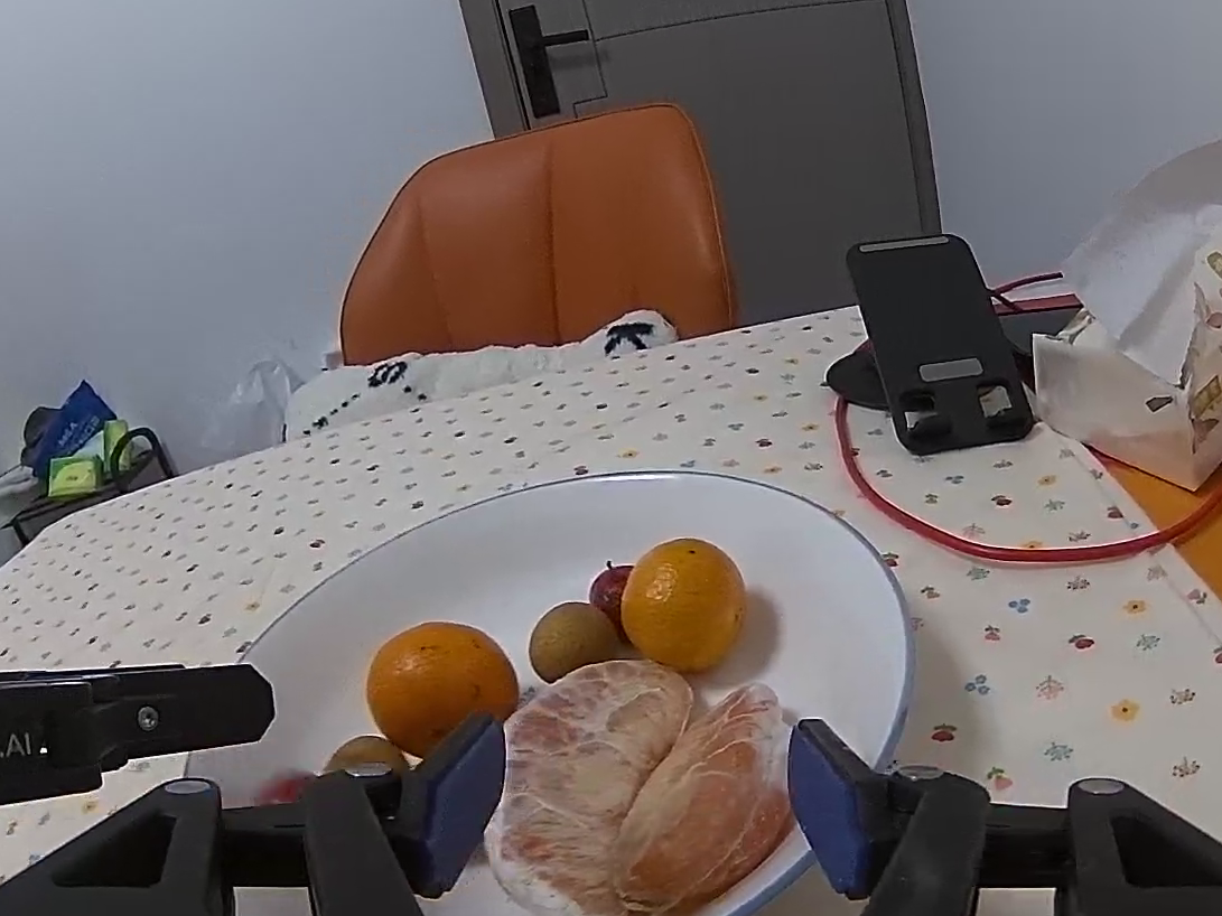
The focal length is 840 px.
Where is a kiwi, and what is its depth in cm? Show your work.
Pixel: (571, 635)
Edge pixels: (529, 653), (611, 622)
Size in pixels = sqrt((611 - 529)^2 + (653 - 622)^2) = 88 px
Actual size ≈ 2.6 cm
Depth = focal length * actual size / size in pixels = 840 * 2.6 / 88 = 24.8 cm
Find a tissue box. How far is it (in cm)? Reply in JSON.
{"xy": [1100, 398], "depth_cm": 30.0}
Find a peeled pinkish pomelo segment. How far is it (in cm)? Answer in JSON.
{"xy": [584, 746], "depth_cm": 21.2}
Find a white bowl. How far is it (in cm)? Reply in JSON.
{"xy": [827, 635], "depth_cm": 22.6}
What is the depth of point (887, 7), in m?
1.442
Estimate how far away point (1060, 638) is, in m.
0.231
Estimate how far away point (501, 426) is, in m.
0.490
